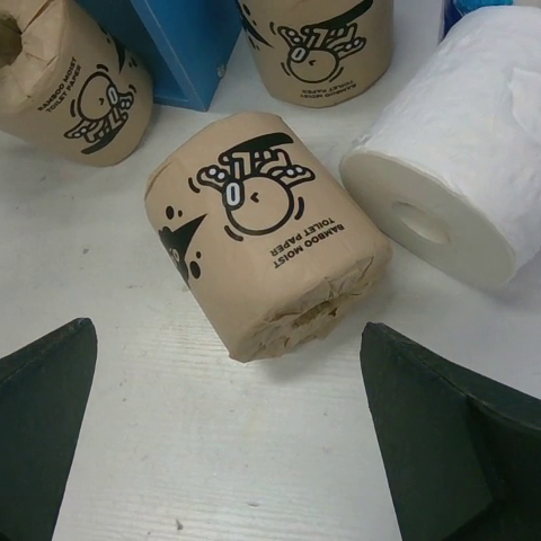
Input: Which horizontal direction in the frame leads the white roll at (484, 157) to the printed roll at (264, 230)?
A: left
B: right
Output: A
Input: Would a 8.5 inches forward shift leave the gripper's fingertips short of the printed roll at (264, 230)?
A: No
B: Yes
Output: A
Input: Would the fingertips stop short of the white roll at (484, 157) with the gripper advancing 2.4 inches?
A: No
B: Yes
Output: B
